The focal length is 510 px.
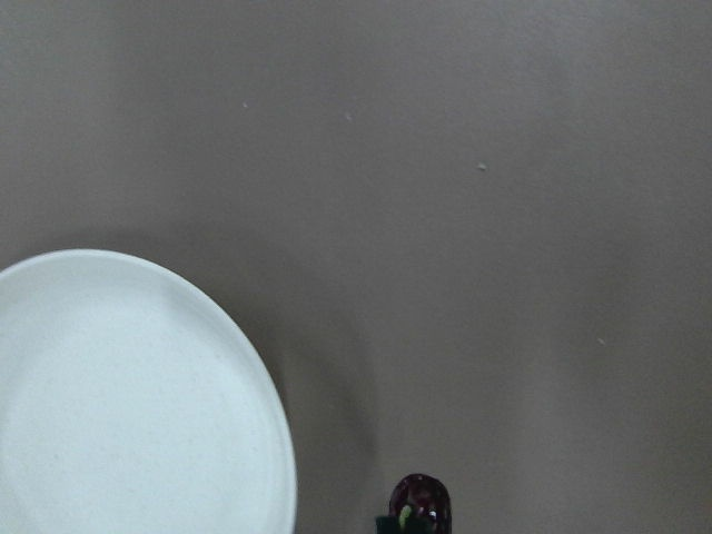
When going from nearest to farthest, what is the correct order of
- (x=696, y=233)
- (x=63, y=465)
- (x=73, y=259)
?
(x=696, y=233)
(x=73, y=259)
(x=63, y=465)

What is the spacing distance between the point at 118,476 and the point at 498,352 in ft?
0.651

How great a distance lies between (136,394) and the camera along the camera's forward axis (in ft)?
0.847

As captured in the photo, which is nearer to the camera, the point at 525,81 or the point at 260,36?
the point at 525,81

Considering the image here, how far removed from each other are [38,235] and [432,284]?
0.211 metres

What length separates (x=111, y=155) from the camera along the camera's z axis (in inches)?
10.59

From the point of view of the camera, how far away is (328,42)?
251 mm

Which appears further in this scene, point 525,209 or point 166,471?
point 166,471

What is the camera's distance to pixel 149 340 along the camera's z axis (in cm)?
25.7

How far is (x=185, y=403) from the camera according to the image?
254 mm

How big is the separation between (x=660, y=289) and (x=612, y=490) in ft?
0.296

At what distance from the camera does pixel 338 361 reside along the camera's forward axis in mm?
246

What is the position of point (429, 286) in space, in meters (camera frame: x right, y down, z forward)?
(0.034, 0.010, 0.240)

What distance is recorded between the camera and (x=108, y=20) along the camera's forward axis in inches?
10.68

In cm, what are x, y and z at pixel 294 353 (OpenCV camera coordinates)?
(-3.1, 4.3, 25.0)

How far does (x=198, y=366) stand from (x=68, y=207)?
0.112 m

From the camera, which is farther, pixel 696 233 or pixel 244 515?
pixel 244 515

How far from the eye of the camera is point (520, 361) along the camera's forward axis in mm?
233

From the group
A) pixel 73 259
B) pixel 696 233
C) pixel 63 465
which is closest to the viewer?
pixel 696 233

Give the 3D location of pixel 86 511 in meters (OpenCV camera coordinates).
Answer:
(-0.139, 0.126, 0.262)

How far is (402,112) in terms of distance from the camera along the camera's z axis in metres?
0.244

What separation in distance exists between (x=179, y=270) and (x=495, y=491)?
185mm

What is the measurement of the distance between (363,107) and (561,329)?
0.453 feet
